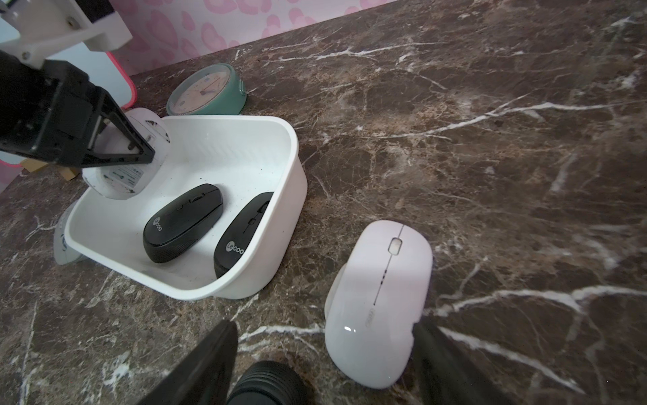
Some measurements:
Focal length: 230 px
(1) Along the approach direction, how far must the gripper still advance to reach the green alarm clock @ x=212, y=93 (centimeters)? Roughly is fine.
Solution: 32 cm
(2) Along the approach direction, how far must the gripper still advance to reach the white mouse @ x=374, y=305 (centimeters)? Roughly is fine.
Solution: 4 cm
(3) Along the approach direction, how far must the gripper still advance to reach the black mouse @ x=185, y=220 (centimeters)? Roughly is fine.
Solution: 15 cm
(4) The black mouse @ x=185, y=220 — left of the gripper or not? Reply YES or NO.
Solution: YES
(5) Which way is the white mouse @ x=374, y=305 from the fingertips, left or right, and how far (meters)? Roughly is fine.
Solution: right: 0.03 m
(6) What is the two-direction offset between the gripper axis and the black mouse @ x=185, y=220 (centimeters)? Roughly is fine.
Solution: left: 15 cm, then down: 4 cm
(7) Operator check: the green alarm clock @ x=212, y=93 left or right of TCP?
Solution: left
